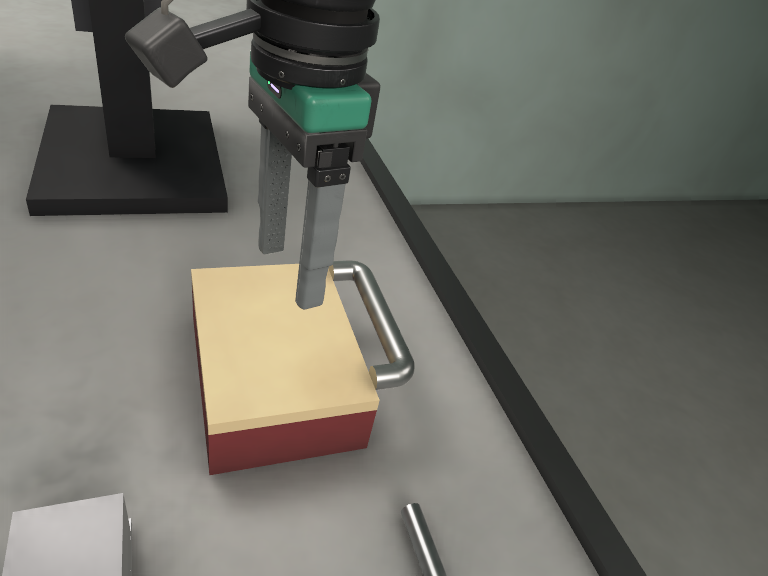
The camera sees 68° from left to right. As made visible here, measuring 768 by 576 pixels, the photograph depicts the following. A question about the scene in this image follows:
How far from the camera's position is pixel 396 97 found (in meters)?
2.03

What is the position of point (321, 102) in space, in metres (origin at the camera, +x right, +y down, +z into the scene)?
(-0.032, -0.095, 0.290)

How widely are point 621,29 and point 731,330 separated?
119.0 centimetres

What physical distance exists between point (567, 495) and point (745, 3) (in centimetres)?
252.5

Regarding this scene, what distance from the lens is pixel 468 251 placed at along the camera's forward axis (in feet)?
7.09

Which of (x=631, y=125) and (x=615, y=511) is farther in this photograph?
(x=631, y=125)

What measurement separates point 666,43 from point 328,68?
2.41 m

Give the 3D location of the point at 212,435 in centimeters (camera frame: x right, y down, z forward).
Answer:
(-12.5, 10.7, 41.2)

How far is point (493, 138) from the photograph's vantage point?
227.2cm

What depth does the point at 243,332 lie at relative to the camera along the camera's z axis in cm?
47.9

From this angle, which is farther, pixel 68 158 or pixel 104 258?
pixel 68 158

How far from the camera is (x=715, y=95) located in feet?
8.18

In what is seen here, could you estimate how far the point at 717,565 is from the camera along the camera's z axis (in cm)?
131.6

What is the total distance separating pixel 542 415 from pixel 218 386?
299 mm

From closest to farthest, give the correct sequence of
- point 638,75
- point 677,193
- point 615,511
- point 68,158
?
1. point 68,158
2. point 615,511
3. point 638,75
4. point 677,193

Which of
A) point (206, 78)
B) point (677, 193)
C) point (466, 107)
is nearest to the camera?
point (206, 78)

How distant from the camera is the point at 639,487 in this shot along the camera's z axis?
1.45 meters

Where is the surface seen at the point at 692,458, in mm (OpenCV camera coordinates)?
(848, 468, 1557)

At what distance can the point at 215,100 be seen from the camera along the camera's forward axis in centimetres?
98.4

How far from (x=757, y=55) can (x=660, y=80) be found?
0.48 meters

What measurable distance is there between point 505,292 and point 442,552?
162.7 centimetres

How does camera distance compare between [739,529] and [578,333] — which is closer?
[739,529]

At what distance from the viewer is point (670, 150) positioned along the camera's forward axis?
8.616 ft
